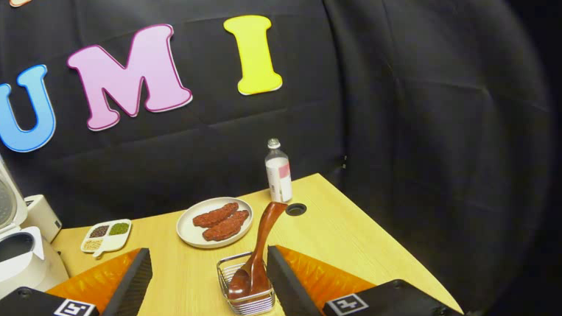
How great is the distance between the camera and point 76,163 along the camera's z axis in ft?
1.82

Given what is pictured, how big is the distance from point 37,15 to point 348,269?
1.18 metres

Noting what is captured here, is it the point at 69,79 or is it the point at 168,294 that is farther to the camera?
the point at 69,79

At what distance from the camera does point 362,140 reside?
890mm

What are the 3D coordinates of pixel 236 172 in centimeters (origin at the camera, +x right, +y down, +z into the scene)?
(-15.4, 5.8, 80.6)

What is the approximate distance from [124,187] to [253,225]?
470mm

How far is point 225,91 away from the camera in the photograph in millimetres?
699

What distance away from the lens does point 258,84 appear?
74.0 centimetres

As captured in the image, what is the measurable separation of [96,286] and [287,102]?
79.8 cm

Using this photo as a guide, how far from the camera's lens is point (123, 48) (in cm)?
51.4

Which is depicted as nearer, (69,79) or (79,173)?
(69,79)

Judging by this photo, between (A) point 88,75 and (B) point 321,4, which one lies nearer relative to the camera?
(A) point 88,75

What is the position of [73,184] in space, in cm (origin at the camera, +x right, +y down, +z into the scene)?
(-68.9, 11.9, 56.7)

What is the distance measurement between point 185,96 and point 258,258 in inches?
22.45

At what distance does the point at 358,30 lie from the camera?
72.9 centimetres

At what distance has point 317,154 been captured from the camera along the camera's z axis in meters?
0.93

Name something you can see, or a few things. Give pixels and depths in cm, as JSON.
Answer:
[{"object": "chopstick holder", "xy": [247, 303], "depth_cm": 28.2}]

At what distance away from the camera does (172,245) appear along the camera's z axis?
49.6cm
